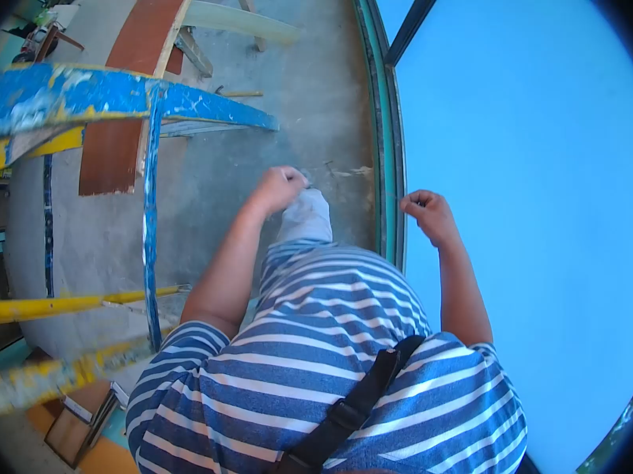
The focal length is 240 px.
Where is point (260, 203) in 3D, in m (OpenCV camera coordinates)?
(-0.096, -0.058, 0.407)

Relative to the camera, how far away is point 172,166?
1275 mm

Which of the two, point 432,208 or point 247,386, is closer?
point 247,386

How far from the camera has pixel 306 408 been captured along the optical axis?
154 millimetres

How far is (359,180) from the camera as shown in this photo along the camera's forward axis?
1.311 metres

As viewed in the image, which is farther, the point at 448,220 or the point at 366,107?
the point at 366,107

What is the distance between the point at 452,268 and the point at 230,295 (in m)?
0.375

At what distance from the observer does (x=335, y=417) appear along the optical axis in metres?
0.147

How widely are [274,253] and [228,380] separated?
0.424m

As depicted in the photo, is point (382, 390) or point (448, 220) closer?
point (382, 390)

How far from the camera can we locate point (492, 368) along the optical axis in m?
0.204

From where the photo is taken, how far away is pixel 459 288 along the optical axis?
0.363 metres

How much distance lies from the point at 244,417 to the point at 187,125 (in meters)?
0.913

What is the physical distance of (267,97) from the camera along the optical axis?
120.4cm

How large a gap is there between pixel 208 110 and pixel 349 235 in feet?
3.129

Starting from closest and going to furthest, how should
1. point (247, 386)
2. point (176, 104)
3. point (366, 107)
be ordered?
1. point (247, 386)
2. point (176, 104)
3. point (366, 107)

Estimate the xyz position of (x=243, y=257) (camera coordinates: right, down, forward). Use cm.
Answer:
(-12.3, 3.4, 39.8)

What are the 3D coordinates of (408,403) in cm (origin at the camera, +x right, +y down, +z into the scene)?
(7.8, 13.6, 15.4)

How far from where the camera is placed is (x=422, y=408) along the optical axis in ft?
0.500

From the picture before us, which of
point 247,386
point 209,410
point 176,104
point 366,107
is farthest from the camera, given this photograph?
point 366,107

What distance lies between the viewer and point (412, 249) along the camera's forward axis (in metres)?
1.154

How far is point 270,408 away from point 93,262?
208.5 cm

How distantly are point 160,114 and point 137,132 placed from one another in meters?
0.155
